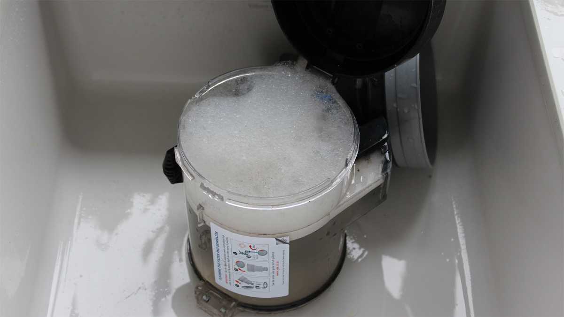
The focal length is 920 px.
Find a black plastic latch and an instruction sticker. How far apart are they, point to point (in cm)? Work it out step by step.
Black plastic latch: pixel (171, 167), depth ~ 74.6 cm
Instruction sticker: pixel (251, 263), depth ~ 73.4 cm
Gap across the image ~ 10.0 cm
Depth gap = 74.6 - 73.4 = 1.2 cm
Total distance = sqrt(gap across the image**2 + depth gap**2) = sqrt(10.0**2 + 1.2**2) = 10.1 cm
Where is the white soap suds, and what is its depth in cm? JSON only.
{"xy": [268, 132], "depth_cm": 73.0}
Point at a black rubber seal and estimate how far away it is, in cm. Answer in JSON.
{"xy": [284, 305], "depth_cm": 80.4}
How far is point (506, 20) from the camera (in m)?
0.846
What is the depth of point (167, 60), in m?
0.923
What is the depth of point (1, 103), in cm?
75.0
